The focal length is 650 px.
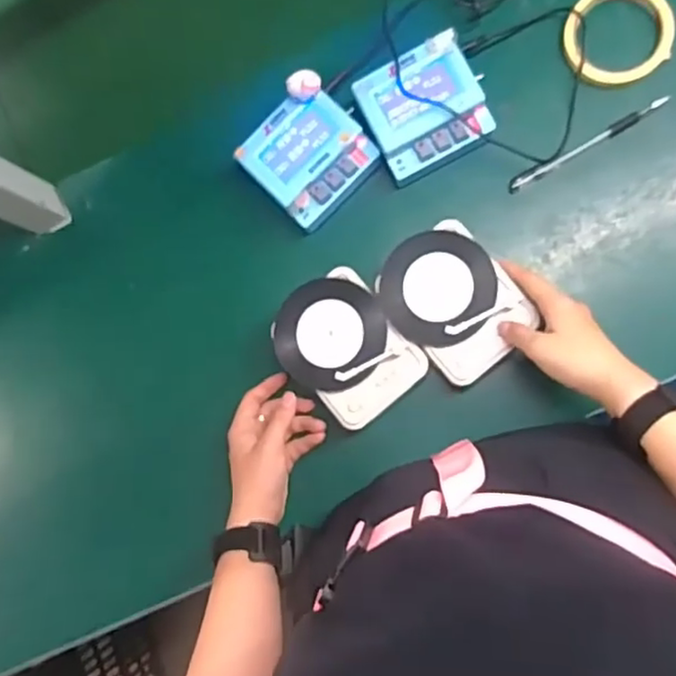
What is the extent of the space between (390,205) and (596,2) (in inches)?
10.28

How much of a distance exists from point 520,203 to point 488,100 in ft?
0.33

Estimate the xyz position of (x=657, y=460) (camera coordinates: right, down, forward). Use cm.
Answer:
(22.1, 8.4, 44.8)

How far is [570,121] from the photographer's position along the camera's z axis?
604mm

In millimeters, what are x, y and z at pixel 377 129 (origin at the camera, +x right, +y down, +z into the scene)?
(36, -191, 595)

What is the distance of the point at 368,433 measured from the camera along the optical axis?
59.3 centimetres

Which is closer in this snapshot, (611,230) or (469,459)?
(469,459)

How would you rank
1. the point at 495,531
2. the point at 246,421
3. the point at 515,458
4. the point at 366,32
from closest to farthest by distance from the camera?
the point at 495,531 < the point at 515,458 < the point at 246,421 < the point at 366,32

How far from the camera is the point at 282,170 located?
2.002ft

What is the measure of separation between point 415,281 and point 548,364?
5.38 inches

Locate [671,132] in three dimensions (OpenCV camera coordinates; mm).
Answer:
(304, -188, 592)

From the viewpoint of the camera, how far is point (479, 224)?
0.62 m

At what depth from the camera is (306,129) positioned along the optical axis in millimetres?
607

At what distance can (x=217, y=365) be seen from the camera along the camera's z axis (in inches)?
35.41

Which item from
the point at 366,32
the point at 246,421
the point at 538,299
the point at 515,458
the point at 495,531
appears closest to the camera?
the point at 495,531

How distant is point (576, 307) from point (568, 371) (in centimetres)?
5.7

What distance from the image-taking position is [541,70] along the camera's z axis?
0.61 meters

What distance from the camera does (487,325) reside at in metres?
0.57

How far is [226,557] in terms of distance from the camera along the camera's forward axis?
1.712 feet

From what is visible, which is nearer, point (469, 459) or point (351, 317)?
point (469, 459)

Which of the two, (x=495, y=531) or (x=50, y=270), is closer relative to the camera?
(x=495, y=531)

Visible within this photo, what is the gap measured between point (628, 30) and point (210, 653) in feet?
2.10

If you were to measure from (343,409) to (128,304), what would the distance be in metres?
0.36
